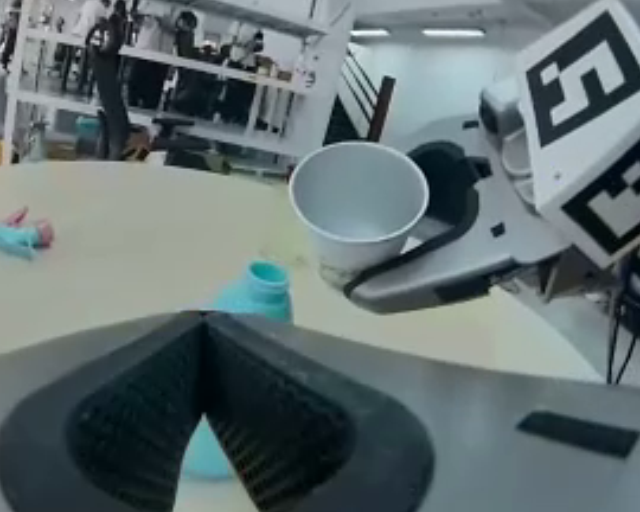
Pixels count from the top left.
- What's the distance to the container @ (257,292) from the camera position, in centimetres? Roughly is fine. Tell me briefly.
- The container @ (257,292) sits 19 cm from the camera.
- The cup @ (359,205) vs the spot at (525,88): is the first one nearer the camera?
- No
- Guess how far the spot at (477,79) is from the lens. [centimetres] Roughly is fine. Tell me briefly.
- In camera coordinates, the spot at (477,79) has a depth of 526 cm.
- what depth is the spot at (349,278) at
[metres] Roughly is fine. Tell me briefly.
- The estimated depth of the spot at (349,278) from the camera is 0.23 m.
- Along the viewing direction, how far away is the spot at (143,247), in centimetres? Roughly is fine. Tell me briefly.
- The depth of the spot at (143,247) is 43 cm.
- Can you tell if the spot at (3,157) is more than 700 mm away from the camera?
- Yes
